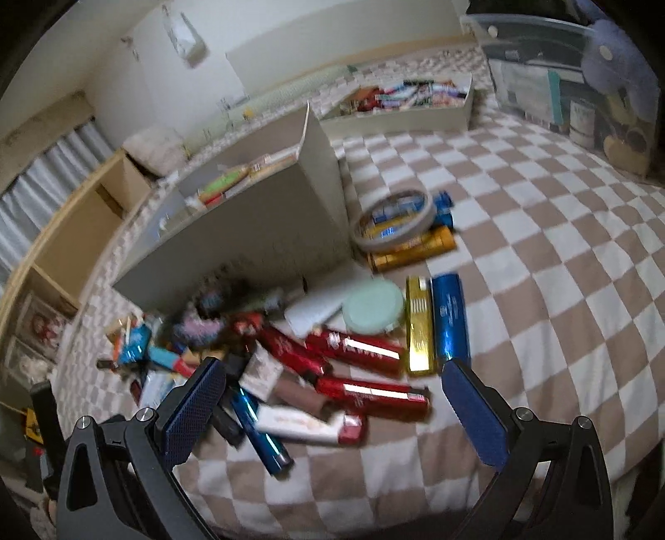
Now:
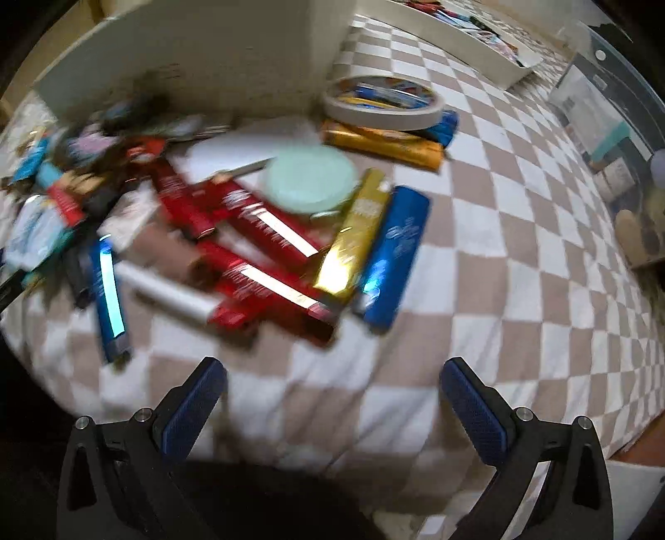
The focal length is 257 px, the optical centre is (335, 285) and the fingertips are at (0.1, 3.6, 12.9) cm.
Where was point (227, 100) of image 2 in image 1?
[292, 269]
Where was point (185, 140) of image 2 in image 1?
[276, 308]
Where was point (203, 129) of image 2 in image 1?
[285, 296]
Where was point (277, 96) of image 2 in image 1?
[324, 253]
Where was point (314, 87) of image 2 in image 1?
[344, 234]
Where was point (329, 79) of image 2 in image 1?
[350, 220]
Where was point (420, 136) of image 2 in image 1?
[431, 230]
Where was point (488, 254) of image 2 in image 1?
[517, 281]
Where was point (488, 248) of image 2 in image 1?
[515, 277]
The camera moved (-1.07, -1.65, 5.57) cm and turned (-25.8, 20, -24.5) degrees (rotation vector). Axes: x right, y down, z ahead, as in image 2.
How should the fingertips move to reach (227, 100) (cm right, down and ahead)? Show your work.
Same point in image 1: (292, 269)
Lens distortion: too large to triangulate
Estimated depth ≈ 13.9 cm
Right of the camera ≈ -7.9 cm
Down from the camera ≈ -13.6 cm
Offset = (right, down, depth) − fingertips = (-7.9, -13.6, 13.9) − (0.1, 3.6, 12.9) = (-8.0, -17.2, 1.0) cm
Between the fingers? no
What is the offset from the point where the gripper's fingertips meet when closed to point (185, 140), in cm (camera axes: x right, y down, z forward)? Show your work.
Same point in image 1: (276, 308)
Lens distortion: too large to triangulate
Estimated depth ≈ 13.7 cm
Right of the camera ≈ -10.6 cm
Down from the camera ≈ -10.3 cm
Offset = (right, down, depth) − fingertips = (-10.6, -10.3, 13.7) − (0.1, 3.6, 12.9) = (-10.7, -13.9, 0.8) cm
Between the fingers? no
